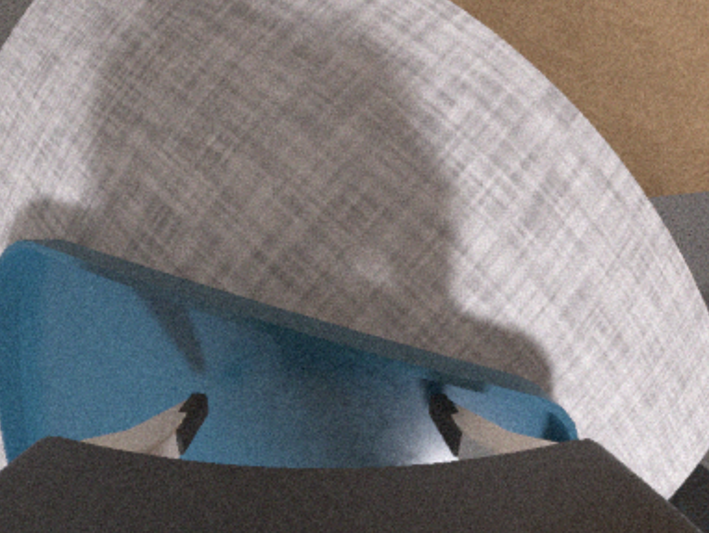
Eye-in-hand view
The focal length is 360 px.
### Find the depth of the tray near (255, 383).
It's roughly 13.5 centimeters from the lens.

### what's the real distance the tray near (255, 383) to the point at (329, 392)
Just about 3.0 centimeters.

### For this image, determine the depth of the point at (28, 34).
About 12.7 centimeters from the camera.

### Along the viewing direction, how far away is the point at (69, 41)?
The point at (69, 41) sits about 12.7 centimeters away.

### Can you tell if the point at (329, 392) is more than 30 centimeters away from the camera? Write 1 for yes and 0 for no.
0

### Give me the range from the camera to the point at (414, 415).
Maybe 13.4 centimeters.

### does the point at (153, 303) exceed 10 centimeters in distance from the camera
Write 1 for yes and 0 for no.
1

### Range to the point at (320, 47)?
Depth: 12.8 centimeters.

